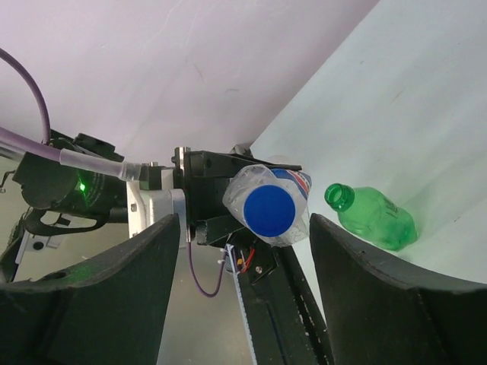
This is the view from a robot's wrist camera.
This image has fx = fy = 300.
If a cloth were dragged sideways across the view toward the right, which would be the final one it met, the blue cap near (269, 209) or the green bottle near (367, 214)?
The green bottle
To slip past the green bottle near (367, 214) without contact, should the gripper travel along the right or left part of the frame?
Left
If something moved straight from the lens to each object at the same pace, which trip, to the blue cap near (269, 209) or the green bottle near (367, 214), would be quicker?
The blue cap
